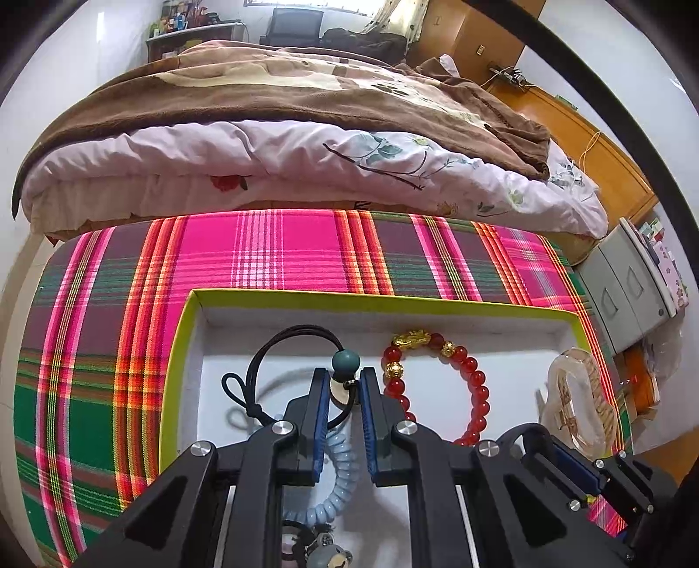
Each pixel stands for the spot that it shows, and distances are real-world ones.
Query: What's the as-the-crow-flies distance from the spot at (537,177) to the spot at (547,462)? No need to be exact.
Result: ~86 centimeters
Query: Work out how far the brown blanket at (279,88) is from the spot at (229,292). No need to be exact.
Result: ~63 centimeters
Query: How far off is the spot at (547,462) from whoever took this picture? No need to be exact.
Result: ~10 centimeters
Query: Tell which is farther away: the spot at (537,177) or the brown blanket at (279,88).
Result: the spot at (537,177)
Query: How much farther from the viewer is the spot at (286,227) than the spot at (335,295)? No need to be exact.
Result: ~6 centimeters
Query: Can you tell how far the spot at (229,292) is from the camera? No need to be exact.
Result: ~11 centimeters
